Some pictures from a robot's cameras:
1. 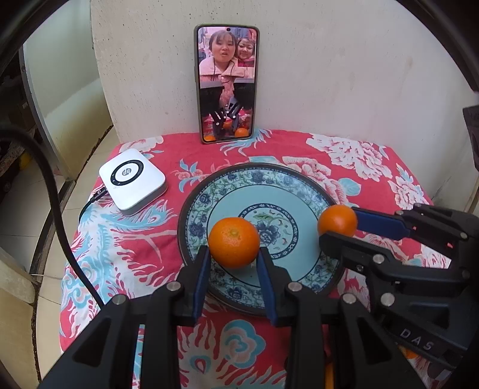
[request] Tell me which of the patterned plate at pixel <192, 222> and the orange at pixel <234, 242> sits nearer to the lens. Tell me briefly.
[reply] the orange
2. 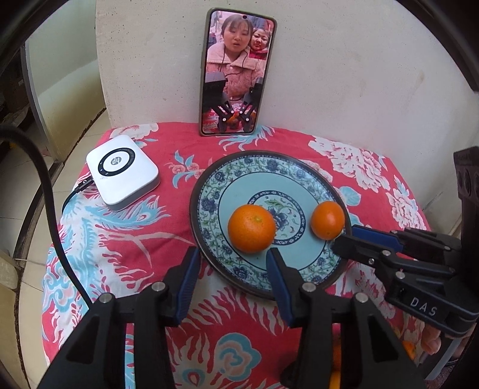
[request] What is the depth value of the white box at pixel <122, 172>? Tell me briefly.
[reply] About 14.8 centimetres from the camera.
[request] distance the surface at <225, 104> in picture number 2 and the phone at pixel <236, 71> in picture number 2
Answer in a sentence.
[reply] That's roughly 4.3 centimetres.
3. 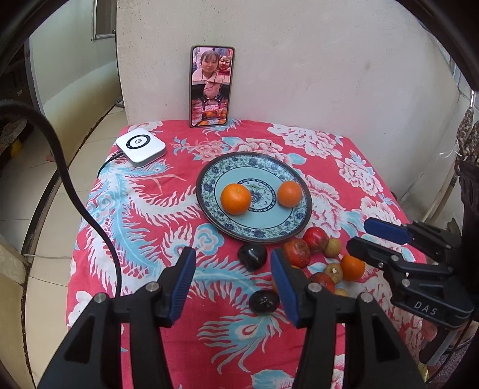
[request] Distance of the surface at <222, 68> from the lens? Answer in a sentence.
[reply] Its depth is about 25.5 centimetres.
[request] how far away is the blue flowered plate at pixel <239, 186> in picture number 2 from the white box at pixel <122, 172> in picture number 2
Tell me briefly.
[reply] 11.1 centimetres
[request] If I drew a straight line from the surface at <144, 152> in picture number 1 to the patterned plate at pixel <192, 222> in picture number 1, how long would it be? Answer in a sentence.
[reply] That's roughly 14.7 centimetres.
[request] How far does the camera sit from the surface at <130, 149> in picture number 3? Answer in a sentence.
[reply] It's roughly 24.5 centimetres from the lens.
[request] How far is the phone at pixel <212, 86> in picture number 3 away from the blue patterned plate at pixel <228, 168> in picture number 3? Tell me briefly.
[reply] Roughly 16.1 centimetres.
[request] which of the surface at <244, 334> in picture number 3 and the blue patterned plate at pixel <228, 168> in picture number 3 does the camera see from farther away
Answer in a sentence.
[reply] I'd go with the blue patterned plate at pixel <228, 168> in picture number 3.
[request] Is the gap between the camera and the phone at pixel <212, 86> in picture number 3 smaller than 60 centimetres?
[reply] Yes
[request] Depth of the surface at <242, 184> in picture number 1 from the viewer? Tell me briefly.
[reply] Depth: 18.7 centimetres.
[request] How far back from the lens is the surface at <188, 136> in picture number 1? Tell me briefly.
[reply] 24.6 centimetres or so.
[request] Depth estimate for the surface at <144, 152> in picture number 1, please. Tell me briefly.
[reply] Roughly 22.9 centimetres from the viewpoint.
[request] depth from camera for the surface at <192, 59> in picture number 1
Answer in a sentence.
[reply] It's 16.9 centimetres away.
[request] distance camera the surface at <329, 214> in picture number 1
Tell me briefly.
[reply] Estimated at 12.0 centimetres.
